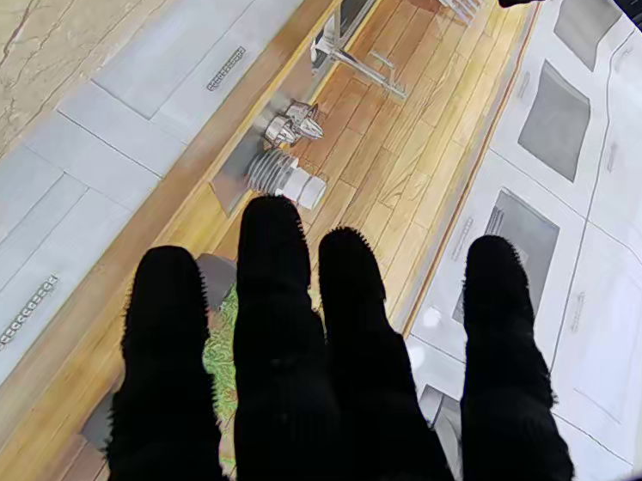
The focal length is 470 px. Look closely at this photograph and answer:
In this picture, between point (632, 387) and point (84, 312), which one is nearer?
point (84, 312)

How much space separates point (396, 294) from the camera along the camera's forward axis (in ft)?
2.00

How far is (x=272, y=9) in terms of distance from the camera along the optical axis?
656 mm

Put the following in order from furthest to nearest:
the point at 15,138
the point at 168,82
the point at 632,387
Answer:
the point at 632,387
the point at 168,82
the point at 15,138

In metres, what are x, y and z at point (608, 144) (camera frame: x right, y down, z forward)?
(0.550, -0.184, 0.833)

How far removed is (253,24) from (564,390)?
66.5 centimetres

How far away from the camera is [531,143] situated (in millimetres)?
757

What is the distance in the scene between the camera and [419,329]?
0.60 meters

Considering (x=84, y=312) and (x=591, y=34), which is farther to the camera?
(x=591, y=34)

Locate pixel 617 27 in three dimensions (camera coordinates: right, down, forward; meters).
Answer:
(0.657, -0.472, 0.951)

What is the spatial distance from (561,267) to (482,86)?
0.32 meters

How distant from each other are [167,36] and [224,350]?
379 millimetres

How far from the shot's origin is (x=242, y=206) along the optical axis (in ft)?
1.88

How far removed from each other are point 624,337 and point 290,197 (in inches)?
22.68

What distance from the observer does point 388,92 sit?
0.68 meters

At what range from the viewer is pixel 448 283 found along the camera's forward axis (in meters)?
0.63

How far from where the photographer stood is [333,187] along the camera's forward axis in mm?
617

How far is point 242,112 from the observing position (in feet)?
1.99

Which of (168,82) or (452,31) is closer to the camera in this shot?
(168,82)

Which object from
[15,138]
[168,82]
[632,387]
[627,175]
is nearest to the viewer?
[15,138]

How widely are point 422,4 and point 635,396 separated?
716 millimetres

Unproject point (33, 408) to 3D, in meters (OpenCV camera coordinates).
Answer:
(-0.266, 0.157, 0.479)

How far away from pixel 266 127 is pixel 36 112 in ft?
0.80
